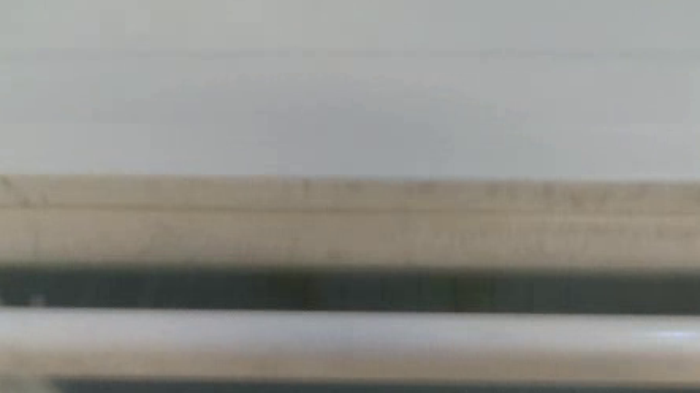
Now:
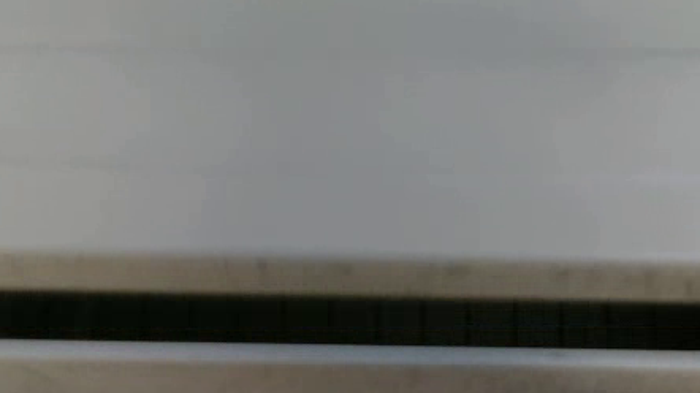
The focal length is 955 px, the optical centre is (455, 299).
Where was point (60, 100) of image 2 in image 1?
[174, 88]
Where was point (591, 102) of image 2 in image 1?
[511, 87]
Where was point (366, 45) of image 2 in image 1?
[368, 54]
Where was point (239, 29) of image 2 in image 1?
[286, 45]
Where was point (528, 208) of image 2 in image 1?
[469, 149]
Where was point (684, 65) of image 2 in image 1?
[572, 64]
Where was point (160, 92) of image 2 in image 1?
[237, 83]
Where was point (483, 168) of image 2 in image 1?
[441, 126]
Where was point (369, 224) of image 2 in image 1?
[369, 159]
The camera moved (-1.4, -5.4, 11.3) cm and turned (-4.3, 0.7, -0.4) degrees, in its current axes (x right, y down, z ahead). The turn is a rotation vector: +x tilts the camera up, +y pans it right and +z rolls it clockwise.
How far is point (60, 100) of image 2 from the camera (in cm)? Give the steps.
In image 1: (174, 88)
Lens distortion: small
With the camera's turn undone = (174, 88) rotated by (4.3, -0.7, 0.4) degrees = (157, 8)
Shift in x = 157 − 60 = 97 px
Pixels from centre = 157 − 455 = -298 px
Depth = (focal length × move right − pixels from centre × move ahead) / shift = (955 × (-1.4) − (-298) × 11.3) / 97 = (-1337 − (-3367.4)) / 97 = 2030.4 / 97 = 20.9 cm
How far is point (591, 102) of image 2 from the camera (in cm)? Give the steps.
In image 1: (511, 87)
Lens distortion: small
With the camera's turn undone = (511, 87) rotated by (4.3, -0.7, 0.4) degrees = (502, 11)
Shift in y = 11 − 102 = -91 px
Pixels from centre = 11 − 299 = -288 px
Depth = (focal length × move down − pixels from centre × move ahead) / shift = (955 × (-5.4) − (-288) × 11.3) / (-91) = (-5157 − (-3254.4)) / (-91) = -1902.6 / (-91) = 20.9 cm
